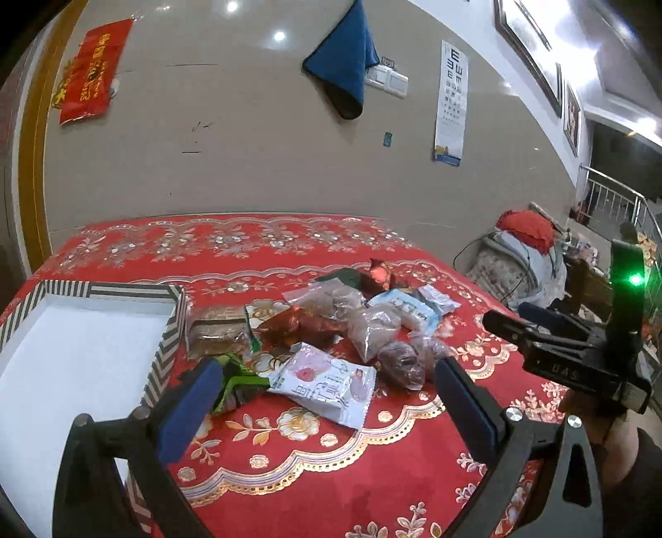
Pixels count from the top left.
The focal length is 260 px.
**How far does the camera sit from the green wrapper at (238,383)? Tell me briefly.**
15.9 centimetres, roughly.

**How far does the camera sit from the brown cake pack at (217,331)? Tell me briefly.**
19.9 centimetres, roughly.

**How far does the camera sit from the spot at (481,335)? Tell me briefly.**
30.4 centimetres, roughly.

**How far does the camera sit from the white-and-pink packet at (327,383)? Tell me briefly.**
18.4 centimetres, roughly.

**How far does the camera sit from the eye chart at (453,104)? Tell me briefly.**
70.3 centimetres, roughly.

**How far does the camera sit from the spot at (343,78)? Tell me briefly.**
49.8 centimetres, roughly.

**Pick the nearer of the spot at (487,177) and the spot at (179,318). Answer in a sentence.**
The spot at (179,318) is closer to the camera.

**Estimate how far from the lens the spot at (486,202) is. Tell me briefly.**
105.4 centimetres or so.

